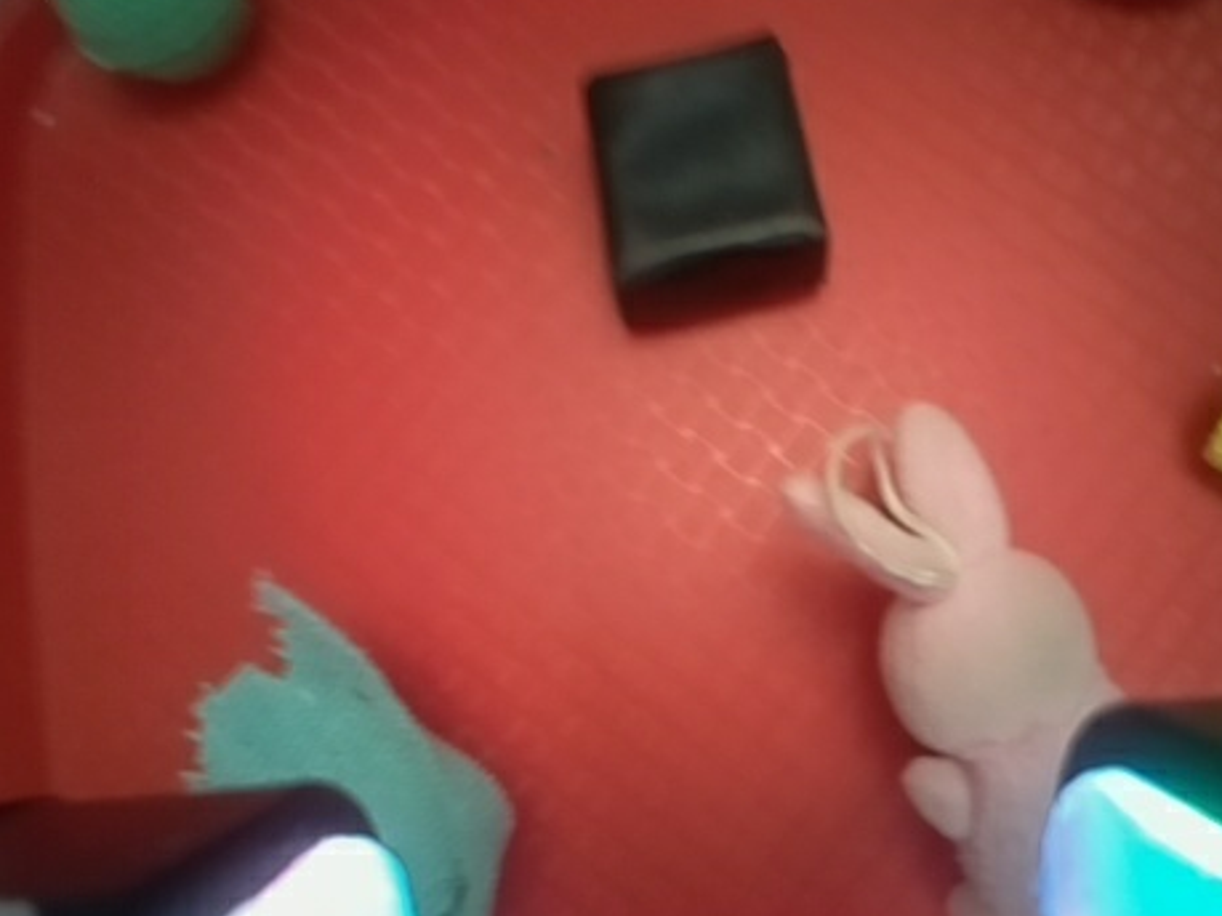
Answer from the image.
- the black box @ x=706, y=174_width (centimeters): 4.0
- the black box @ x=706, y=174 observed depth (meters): 0.165
